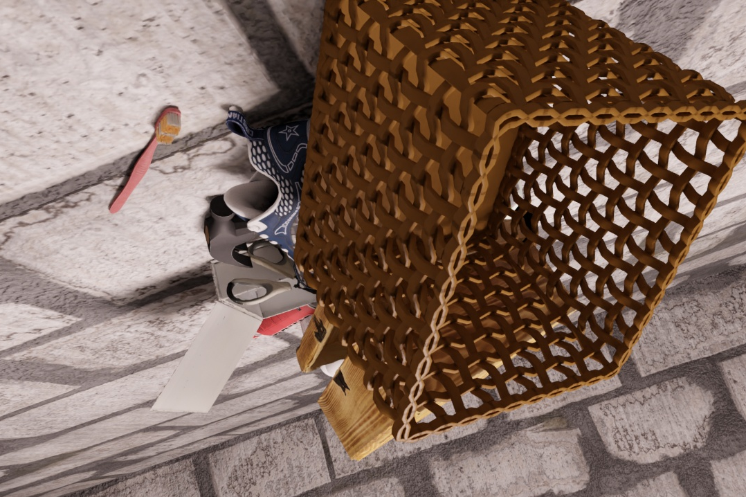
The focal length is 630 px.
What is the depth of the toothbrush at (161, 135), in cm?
57.4
